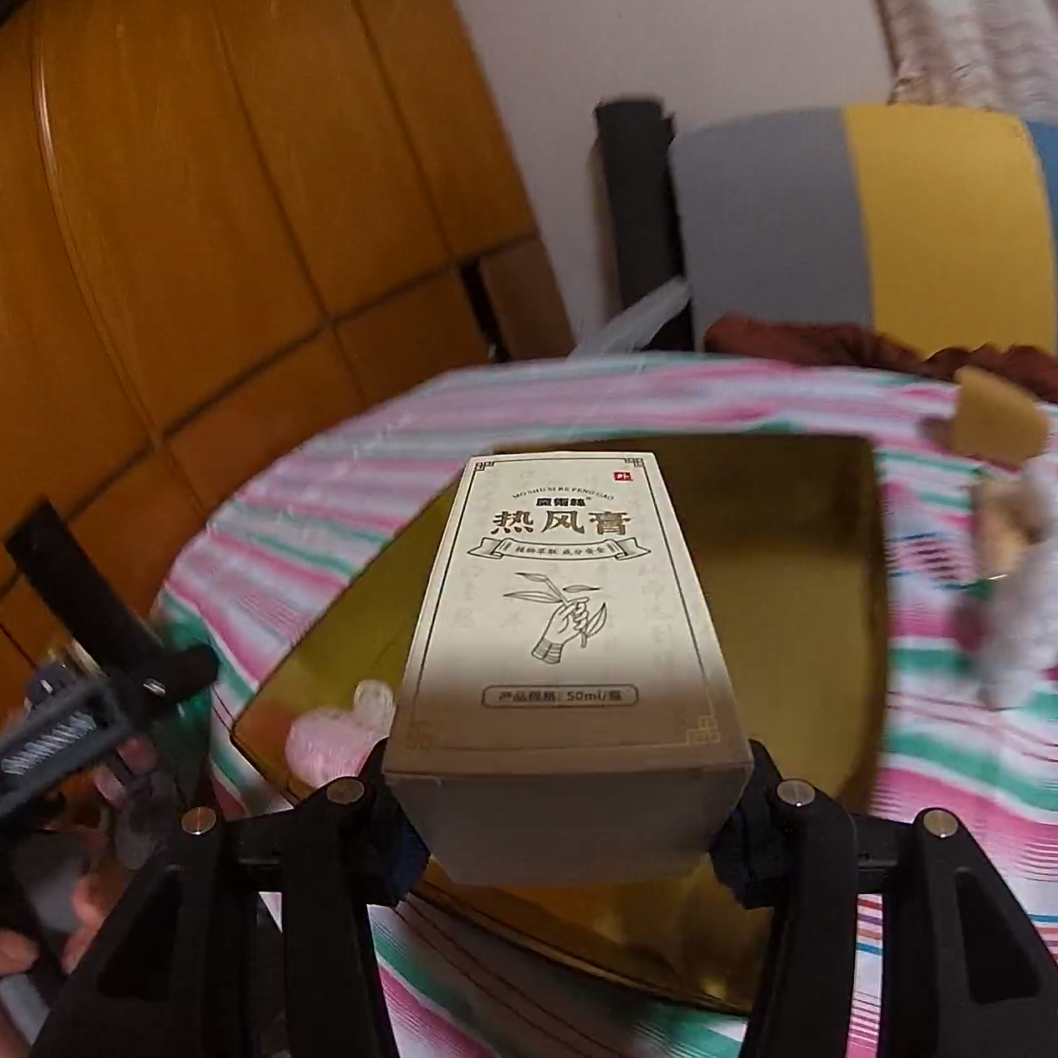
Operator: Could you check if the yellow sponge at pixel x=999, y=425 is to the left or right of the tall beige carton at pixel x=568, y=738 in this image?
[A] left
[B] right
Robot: B
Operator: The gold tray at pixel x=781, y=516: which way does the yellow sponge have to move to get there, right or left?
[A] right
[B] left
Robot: B
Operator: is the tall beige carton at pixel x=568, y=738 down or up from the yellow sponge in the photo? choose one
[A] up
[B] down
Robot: B
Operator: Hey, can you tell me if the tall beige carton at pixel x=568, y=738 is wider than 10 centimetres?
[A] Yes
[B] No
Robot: B
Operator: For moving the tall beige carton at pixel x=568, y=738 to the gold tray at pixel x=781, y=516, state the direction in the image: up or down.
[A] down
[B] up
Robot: B
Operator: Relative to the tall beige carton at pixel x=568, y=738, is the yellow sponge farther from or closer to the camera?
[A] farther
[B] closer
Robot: A
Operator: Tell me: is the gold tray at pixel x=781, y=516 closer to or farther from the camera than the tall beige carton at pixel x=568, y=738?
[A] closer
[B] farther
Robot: B
